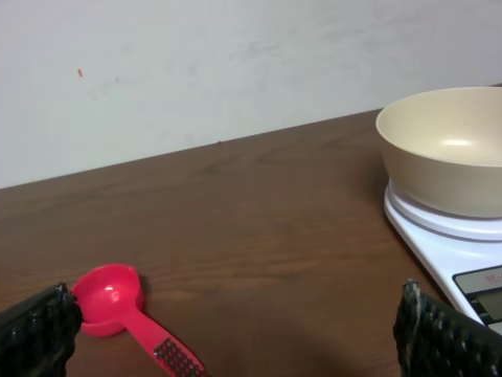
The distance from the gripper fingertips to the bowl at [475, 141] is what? The gap from the gripper tips to the bowl is around 37.4 centimetres.
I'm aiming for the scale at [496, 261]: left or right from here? To line up with the scale, the gripper must shift right.
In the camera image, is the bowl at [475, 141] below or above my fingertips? In the camera image, the bowl at [475, 141] is above the fingertips.
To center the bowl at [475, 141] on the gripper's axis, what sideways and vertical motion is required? To line the gripper up with the bowl at [475, 141] in its own frame, it should move 25.0 centimetres to the right and 4.1 centimetres down.
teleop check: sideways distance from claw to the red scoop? Measured left/right from the fingertips, the red scoop sits 12.6 centimetres to the left.
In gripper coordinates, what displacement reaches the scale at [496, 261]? The fingertips will meet the scale at [496, 261] after a gripper-frame move of 19.8 centimetres to the right, 9.2 centimetres down and 13.9 centimetres forward.
